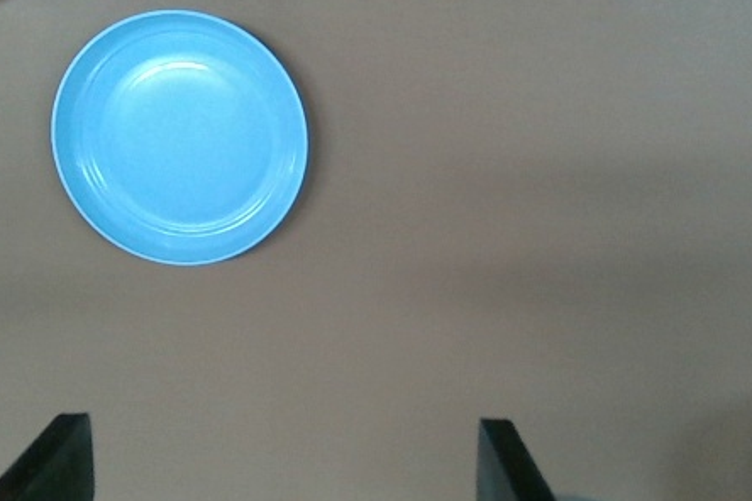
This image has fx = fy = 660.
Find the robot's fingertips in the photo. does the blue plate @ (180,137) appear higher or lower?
The blue plate @ (180,137) is higher in the photo.
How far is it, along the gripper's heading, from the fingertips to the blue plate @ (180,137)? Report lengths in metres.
The approach depth from the fingertips to the blue plate @ (180,137) is about 0.364 metres.
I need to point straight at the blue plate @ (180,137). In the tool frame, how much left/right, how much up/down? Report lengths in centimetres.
Aligning the claw with the blue plate @ (180,137) in the gripper's frame takes 10.7 centimetres left and 6.4 centimetres up.
